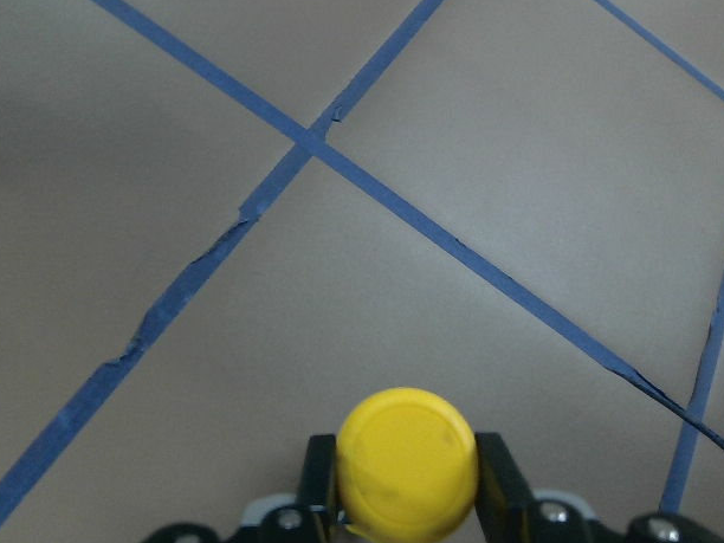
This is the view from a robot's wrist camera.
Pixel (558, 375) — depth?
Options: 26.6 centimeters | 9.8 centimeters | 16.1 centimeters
26.6 centimeters
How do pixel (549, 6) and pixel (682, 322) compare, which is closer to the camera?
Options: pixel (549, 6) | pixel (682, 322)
pixel (682, 322)
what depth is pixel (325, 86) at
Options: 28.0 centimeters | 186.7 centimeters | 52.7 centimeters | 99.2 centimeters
28.0 centimeters
